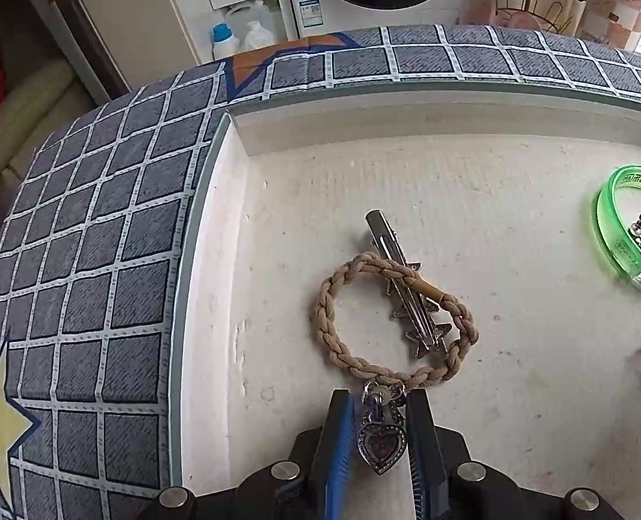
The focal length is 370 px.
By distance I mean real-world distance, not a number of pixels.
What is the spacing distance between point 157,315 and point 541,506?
0.561 feet

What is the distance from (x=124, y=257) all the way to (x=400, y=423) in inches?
6.68

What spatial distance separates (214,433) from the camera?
4.91 inches

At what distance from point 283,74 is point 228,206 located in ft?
0.409

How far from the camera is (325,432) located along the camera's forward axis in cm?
8.7

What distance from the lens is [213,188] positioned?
15.8cm

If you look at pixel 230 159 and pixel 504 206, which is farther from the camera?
pixel 230 159

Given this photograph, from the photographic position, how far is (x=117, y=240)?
7.80 inches

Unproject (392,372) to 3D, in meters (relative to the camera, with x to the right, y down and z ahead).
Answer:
(0.026, 0.041, 0.127)

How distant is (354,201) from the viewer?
0.557 feet

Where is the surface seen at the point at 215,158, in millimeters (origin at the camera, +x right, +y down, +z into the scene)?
(-50, -48, 163)

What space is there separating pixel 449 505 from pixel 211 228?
13.6 centimetres

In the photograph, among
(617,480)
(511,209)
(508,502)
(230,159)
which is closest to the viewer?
(508,502)

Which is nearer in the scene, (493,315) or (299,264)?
(493,315)

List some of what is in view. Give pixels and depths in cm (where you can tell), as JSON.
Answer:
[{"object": "cream tray", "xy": [496, 96], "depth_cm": 15.8}, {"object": "silver star hair clip", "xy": [412, 304], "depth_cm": 13.3}, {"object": "beige braided bracelet", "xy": [330, 329]}]

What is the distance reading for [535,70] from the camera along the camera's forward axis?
0.205m

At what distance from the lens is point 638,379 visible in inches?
4.07

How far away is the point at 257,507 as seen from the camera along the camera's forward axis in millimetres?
60
